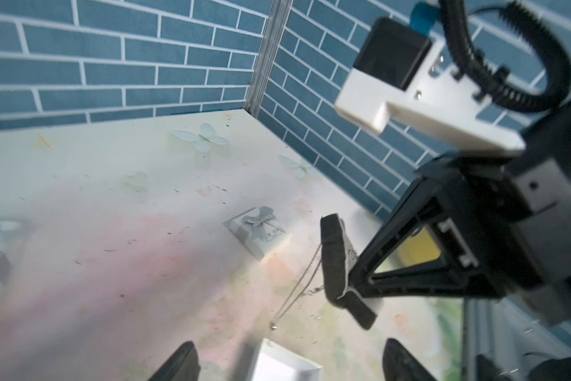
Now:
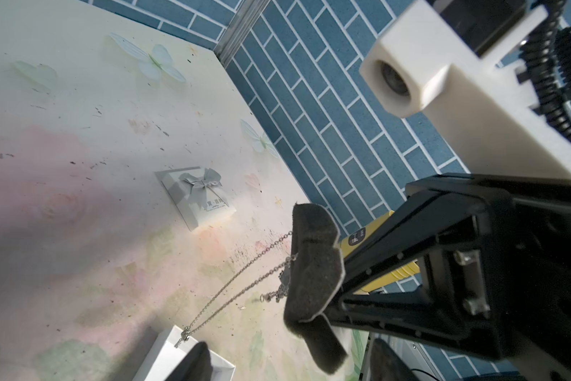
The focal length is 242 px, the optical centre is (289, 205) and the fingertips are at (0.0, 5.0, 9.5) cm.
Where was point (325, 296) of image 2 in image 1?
[342, 277]
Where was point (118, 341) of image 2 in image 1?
[226, 358]
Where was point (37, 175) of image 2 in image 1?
[151, 248]
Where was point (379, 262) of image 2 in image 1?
[385, 244]
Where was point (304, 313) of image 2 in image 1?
[340, 289]
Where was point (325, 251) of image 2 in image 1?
[335, 248]
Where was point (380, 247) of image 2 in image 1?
[384, 233]
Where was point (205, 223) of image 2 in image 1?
[270, 252]
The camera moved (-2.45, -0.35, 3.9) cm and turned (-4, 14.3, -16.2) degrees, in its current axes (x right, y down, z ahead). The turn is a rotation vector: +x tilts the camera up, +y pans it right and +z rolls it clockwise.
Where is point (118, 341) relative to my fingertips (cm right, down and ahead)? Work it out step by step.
Same point in image 1: (226, 358)
Lens distortion: small, but non-square pixels can throw off triangulation
Estimated depth ≈ 20.2 cm
Right of the camera ≈ -14.3 cm
Down from the camera ≈ 10.6 cm
From the fingertips = (right, down, depth) − fingertips = (-14.3, 10.6, 20.2) − (0.0, 5.0, 9.5) = (-14.3, 5.6, 10.7) cm
Between the fingers? no
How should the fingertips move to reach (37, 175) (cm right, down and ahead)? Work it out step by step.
Same point in image 1: (151, 248)
Lens distortion: small, but non-square pixels can throw off triangulation
Estimated depth ≈ 21.8 cm
Right of the camera = (x − centre x) × depth / focal length = (37 − 289) × 21.8 / 242 = -22.7 cm
Down from the camera = (y − centre y) × depth / focal length = (175 − 205) × 21.8 / 242 = -2.7 cm
From the fingertips = (right, down, depth) − fingertips = (-22.7, -2.7, 21.8) − (0.0, 5.0, 9.5) = (-22.7, -7.7, 12.3) cm
Between the fingers? no
